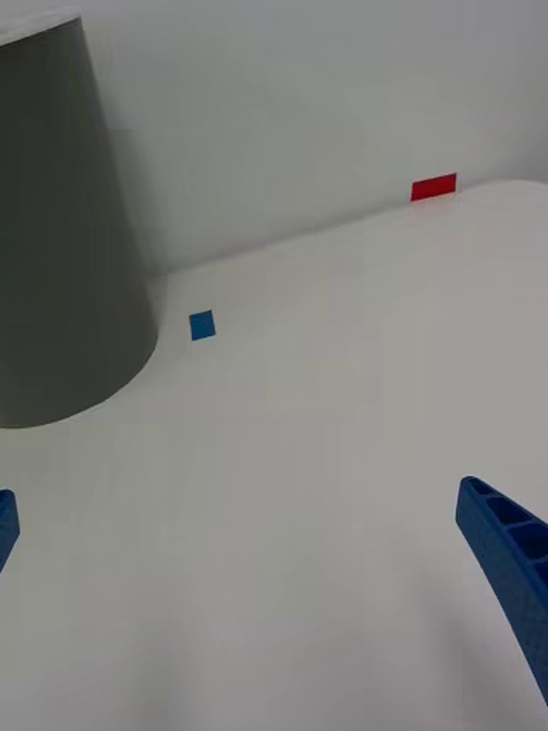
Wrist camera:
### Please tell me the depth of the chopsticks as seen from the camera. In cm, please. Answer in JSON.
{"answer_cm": null}

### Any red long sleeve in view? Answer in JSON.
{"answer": false}

